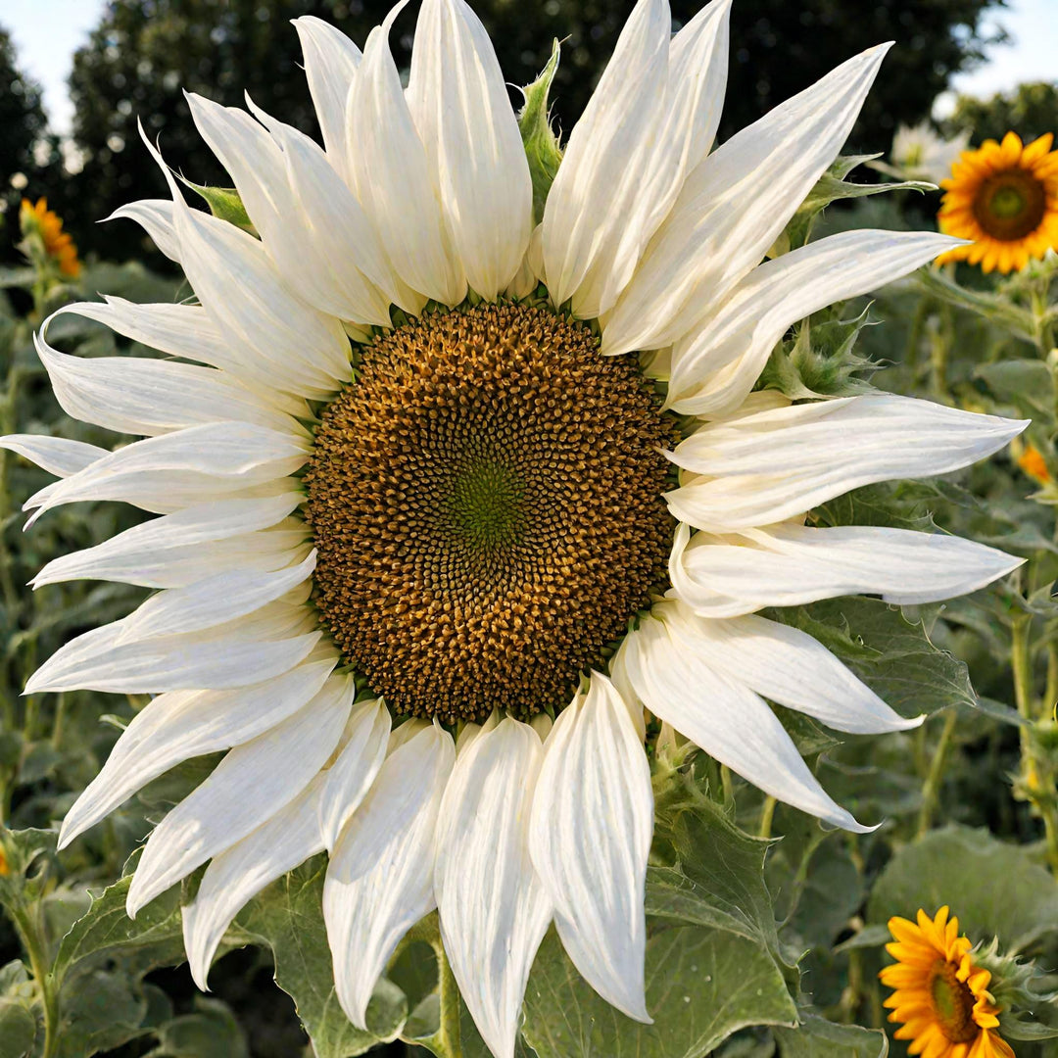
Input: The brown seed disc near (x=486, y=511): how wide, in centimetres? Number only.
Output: 9.7
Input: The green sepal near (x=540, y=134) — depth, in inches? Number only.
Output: 17.1
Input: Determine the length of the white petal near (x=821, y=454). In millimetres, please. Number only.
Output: 85
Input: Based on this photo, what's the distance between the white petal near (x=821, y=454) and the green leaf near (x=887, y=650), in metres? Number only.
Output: 0.053
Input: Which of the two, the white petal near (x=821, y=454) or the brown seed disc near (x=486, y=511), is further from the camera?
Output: brown seed disc
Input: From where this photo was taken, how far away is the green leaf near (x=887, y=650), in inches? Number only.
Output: 16.1
